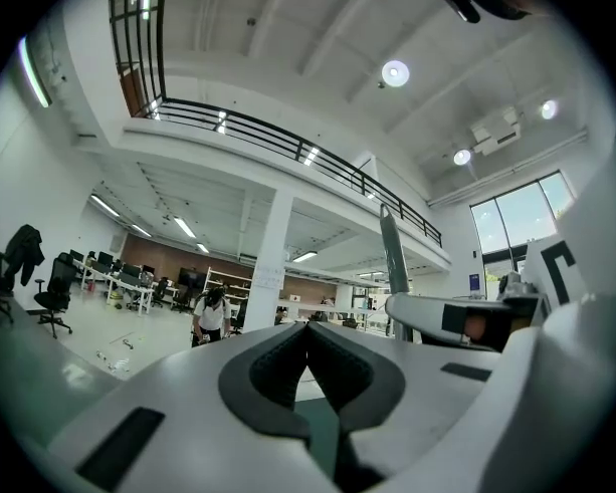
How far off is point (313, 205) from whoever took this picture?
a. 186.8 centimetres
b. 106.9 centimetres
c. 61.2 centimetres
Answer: a. 186.8 centimetres
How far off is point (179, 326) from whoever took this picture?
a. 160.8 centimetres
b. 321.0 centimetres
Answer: b. 321.0 centimetres
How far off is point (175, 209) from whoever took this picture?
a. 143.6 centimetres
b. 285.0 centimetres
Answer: b. 285.0 centimetres
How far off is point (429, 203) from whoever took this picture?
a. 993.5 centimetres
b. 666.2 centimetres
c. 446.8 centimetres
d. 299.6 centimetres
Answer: c. 446.8 centimetres
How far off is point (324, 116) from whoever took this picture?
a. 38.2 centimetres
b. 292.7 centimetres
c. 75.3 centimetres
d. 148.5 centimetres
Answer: b. 292.7 centimetres
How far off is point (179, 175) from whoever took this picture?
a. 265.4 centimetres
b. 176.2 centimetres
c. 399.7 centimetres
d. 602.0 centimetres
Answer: b. 176.2 centimetres
